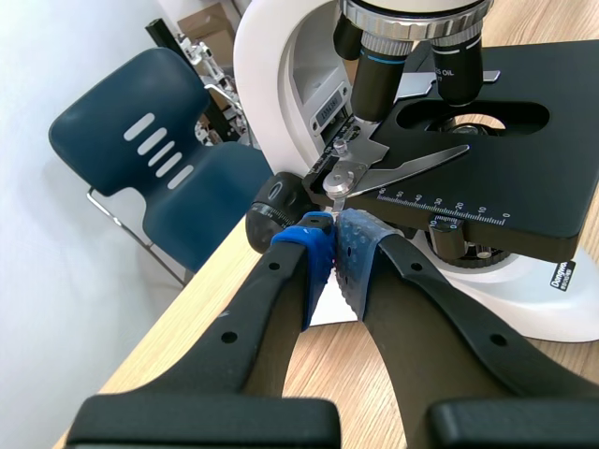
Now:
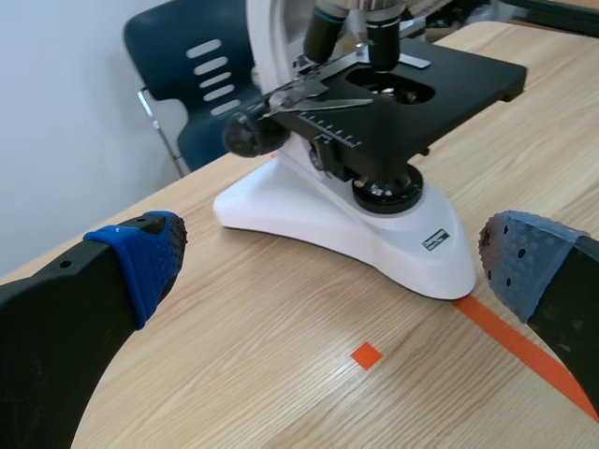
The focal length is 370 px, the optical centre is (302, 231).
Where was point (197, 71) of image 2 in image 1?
[140, 151]
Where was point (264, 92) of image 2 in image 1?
[277, 168]
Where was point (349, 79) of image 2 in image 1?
[401, 124]
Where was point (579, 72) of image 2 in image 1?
[555, 26]
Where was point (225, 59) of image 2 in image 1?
[164, 130]
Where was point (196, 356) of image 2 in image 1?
out of view
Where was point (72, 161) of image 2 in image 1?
[39, 292]
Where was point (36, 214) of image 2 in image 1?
[17, 365]
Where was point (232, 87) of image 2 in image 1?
[180, 154]
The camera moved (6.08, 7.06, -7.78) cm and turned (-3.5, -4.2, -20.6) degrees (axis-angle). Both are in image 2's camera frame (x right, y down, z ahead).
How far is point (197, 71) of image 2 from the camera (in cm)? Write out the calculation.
Match in image 1: (140, 151)
Lens distortion: small
Without the rotation = (140, 151) rotated by (3.5, 4.2, 20.6) degrees = (210, 83)
Parallax in x = 210 − 197 = 13 px
Pixels from centre = 210 − 302 = -92 px
Depth = (focal length × move right − pixels from centre × move ahead) ÷ parallax = (370 × 6.08 − (-92) × (-7.78)) ÷ 13 = (2249.6 − 715.76) ÷ 13 = 1533.84 ÷ 13 = 118.0 cm
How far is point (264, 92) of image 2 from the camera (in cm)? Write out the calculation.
Match in image 1: (277, 168)
Lens distortion: small
Without the rotation = (277, 168) rotated by (3.5, 4.2, 20.6) degrees = (332, 145)
Parallax in x = 332 − 264 = 68 px
Pixels from centre = 332 − 302 = 30 px
Depth = (focal length × move right − pixels from centre × move ahead) ÷ parallax = (370 × 6.08 − 30 × (-7.78)) ÷ 68 = (2249.6 − (-233.4)) ÷ 68 = 2483 ÷ 68 = 36.5 cm
